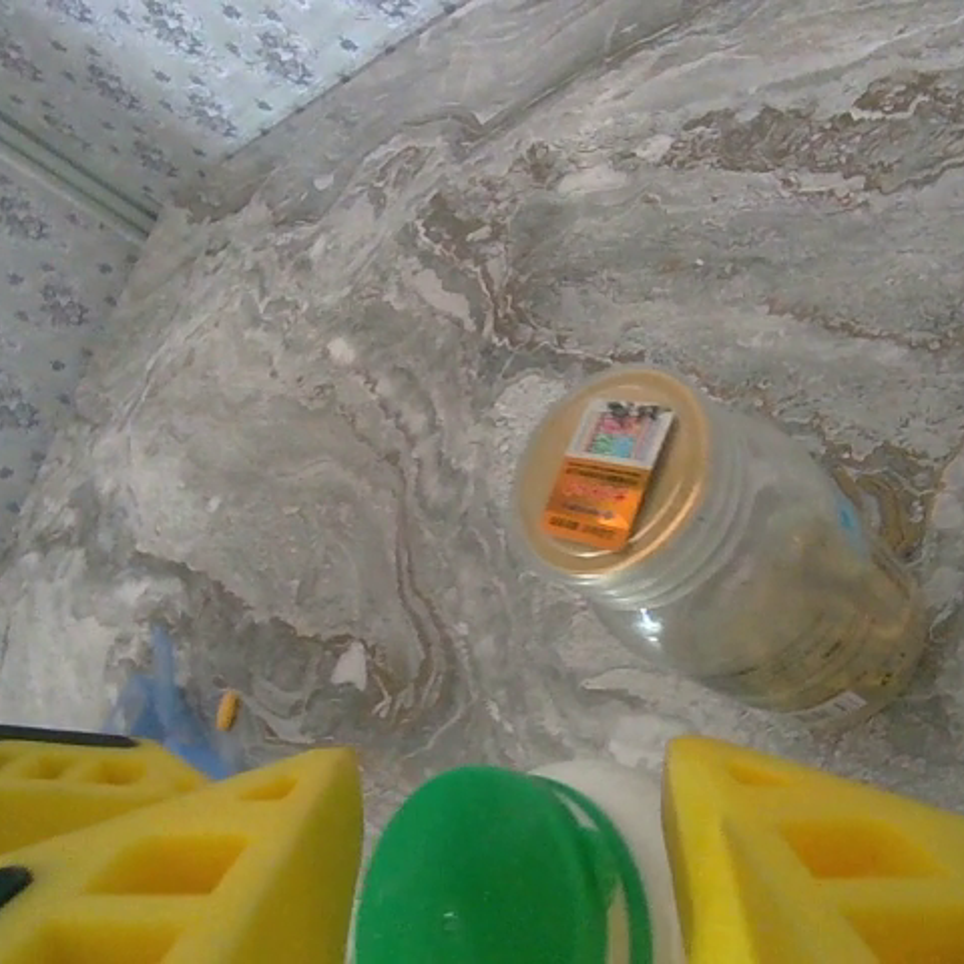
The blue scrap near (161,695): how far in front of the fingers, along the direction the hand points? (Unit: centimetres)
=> about 20.3 cm
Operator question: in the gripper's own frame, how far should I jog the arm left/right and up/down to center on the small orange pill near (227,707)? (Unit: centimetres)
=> 12.0 cm left and 16.2 cm down
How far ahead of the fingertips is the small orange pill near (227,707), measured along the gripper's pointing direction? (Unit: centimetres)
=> about 19.7 cm
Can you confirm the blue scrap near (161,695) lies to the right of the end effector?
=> no
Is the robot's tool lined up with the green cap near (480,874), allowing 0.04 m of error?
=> yes
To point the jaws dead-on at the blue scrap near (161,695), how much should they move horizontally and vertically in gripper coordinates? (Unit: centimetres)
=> 15.1 cm left and 16.0 cm down
